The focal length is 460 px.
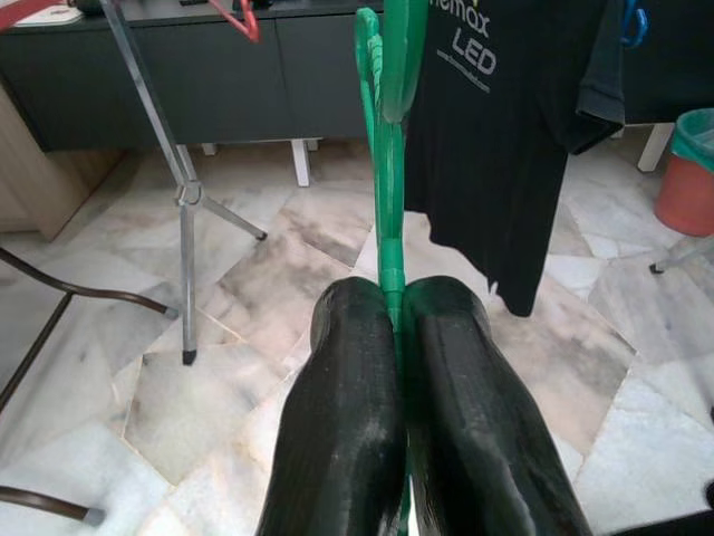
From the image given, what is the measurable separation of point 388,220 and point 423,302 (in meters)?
0.024

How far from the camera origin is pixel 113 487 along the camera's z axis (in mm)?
840

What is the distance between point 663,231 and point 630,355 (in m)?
0.493

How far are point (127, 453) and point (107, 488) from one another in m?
0.066

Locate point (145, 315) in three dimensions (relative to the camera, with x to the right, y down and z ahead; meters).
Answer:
(-0.548, 0.124, 1.151)

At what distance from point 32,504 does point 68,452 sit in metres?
0.167

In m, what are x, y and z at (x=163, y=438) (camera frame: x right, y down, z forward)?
(-0.395, 0.344, 0.905)

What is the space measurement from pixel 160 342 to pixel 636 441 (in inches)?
40.90

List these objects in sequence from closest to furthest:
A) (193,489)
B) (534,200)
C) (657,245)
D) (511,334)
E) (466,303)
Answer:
1. (466,303)
2. (534,200)
3. (193,489)
4. (511,334)
5. (657,245)

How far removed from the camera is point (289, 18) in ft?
3.635

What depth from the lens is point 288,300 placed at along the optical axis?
45.58 inches

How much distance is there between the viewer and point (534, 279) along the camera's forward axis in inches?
31.88

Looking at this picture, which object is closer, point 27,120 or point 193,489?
point 193,489

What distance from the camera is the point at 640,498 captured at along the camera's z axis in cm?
78.0

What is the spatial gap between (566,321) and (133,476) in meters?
0.973

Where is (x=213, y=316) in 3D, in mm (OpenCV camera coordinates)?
(-368, 125, 1134)

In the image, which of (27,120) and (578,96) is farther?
(27,120)

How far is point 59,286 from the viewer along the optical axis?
102.7 centimetres

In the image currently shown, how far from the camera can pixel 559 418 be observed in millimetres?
886

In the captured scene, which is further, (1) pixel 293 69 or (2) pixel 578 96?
(1) pixel 293 69

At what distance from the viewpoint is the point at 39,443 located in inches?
35.90

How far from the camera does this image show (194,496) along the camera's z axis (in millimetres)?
819

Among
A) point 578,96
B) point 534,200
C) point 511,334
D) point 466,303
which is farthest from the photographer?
point 511,334
